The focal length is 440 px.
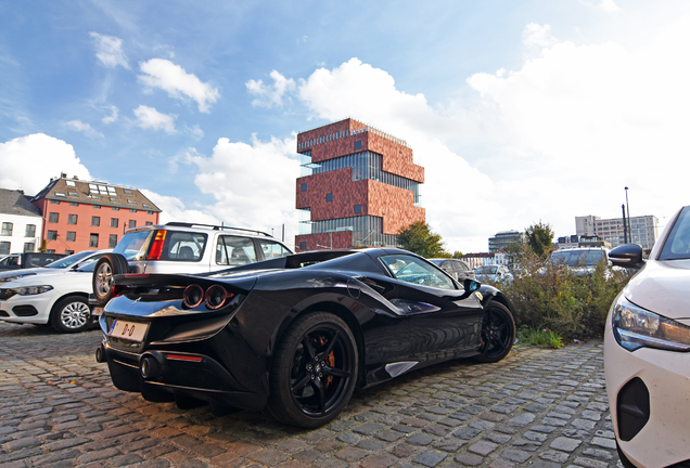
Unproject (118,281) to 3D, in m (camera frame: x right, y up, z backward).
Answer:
(-1.53, -0.32, -2.93)

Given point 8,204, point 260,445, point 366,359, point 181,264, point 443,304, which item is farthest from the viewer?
point 8,204

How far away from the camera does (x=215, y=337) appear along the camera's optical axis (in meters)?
2.43

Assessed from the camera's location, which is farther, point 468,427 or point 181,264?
point 181,264

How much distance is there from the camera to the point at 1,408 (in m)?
3.24

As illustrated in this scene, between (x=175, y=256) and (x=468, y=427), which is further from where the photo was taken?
(x=175, y=256)

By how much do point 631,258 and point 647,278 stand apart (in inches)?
40.5

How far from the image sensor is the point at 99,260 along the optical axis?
445 cm

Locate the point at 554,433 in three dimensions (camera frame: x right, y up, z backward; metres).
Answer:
(1.30, -1.24, -2.70)

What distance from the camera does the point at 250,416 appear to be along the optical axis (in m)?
3.05

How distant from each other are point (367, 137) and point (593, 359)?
6803 cm

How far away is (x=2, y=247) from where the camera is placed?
6359cm

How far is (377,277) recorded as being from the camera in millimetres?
3410

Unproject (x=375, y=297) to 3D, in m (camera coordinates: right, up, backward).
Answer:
(0.23, -0.47, -3.23)

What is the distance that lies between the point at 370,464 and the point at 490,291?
9.62 feet

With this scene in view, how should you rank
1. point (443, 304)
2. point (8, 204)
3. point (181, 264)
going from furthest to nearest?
point (8, 204), point (181, 264), point (443, 304)

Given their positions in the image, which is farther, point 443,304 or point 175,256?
point 175,256

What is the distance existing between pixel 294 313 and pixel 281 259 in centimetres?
118

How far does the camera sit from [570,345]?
599 cm

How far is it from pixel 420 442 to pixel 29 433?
243 cm

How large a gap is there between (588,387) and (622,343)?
2.23m

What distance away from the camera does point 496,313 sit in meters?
4.83

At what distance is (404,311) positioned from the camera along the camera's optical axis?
3.43 m
